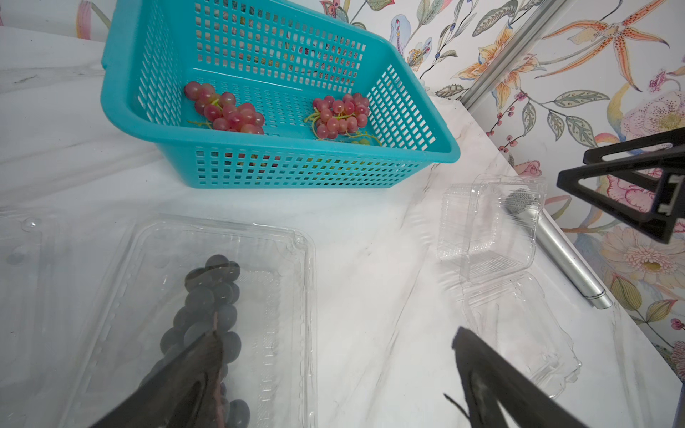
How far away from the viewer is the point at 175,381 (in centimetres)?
7.0

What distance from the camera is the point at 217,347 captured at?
0.093 m

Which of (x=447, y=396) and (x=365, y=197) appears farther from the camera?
(x=365, y=197)

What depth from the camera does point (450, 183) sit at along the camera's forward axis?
456 millimetres

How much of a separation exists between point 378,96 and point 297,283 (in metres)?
0.329

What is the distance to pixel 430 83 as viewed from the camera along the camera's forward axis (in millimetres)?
617

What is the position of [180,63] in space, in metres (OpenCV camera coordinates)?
(-0.205, -0.175, 0.308)

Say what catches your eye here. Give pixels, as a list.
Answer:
- clear container [281, 281]

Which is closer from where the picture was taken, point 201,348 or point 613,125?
point 201,348

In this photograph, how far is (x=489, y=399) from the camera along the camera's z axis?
0.264 feet

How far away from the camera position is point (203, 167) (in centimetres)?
21.5

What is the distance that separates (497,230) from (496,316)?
0.531ft

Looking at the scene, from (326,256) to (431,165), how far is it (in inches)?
11.72

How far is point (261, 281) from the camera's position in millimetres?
233

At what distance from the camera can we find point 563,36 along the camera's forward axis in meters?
0.545

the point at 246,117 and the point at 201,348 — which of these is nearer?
the point at 201,348

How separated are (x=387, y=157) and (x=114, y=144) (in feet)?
0.913

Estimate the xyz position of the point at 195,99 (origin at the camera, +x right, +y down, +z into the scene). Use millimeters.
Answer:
(-178, -126, 296)
